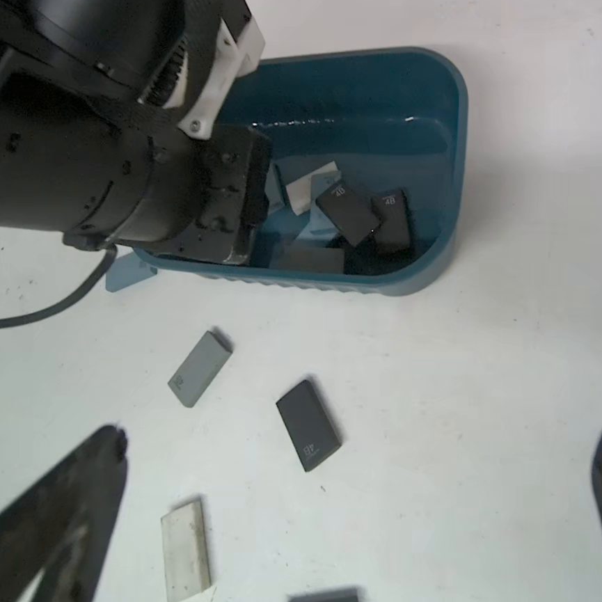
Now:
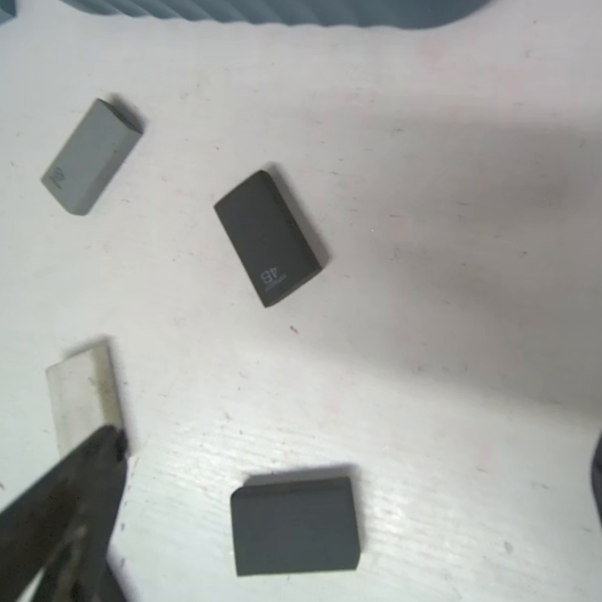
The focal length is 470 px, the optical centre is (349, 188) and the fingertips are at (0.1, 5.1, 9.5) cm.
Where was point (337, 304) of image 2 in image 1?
[350, 470]
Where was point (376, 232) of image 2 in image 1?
[373, 421]
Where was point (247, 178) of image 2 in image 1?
[296, 384]
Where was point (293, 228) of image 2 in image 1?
[323, 418]
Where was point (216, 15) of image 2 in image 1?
[279, 284]
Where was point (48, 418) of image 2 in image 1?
[156, 558]
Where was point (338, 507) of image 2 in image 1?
out of view
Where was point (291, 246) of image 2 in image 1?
[322, 430]
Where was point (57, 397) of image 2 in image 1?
[167, 537]
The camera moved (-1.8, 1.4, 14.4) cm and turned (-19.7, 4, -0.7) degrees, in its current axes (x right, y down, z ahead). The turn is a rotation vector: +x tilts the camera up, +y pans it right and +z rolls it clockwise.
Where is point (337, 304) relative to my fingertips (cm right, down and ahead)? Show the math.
In image 1: (350, 470)
Lens distortion: small, but non-square pixels can throw off triangulation
Depth ≈ 17.9 cm
Right of the camera ≈ -0.5 cm
Down from the camera ≈ 4.1 cm
From the fingertips = (right, down, depth) - fingertips = (-0.5, 4.1, 17.9) - (0.1, 5.1, 9.5) = (-0.6, -1.0, 8.4) cm
Is that point where the fingertips would close? no
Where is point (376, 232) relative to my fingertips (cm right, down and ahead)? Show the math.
In image 1: (373, 421)
Lens distortion: small
With the camera's turn undone = (373, 421) rotated by (19.7, -4, 0.7) degrees = (337, 243)
Shift in x = 337 - 376 = -39 px
Pixels from centre = 337 - 349 = -12 px
Depth = (focal length × move right - pixels from centre × move ahead) / shift = (470 × (-1.8) - (-12) × 14.4) / (-39) = (-846 - (-172.8)) / (-39) = -673.2 / (-39) = 17.3 cm
Right of the camera = (x - centre x) × depth / focal length = (376 - 349) × 17.3 / 470 = 1.0 cm
Down from the camera = (y - centre y) × depth / focal length = (232 - 188) × 17.3 / 470 = 1.6 cm
From the fingertips = (right, down, depth) - fingertips = (1.0, 1.6, 17.3) - (0.1, 5.1, 9.5) = (0.9, -3.5, 7.8) cm
Is that point where the fingertips would close? no
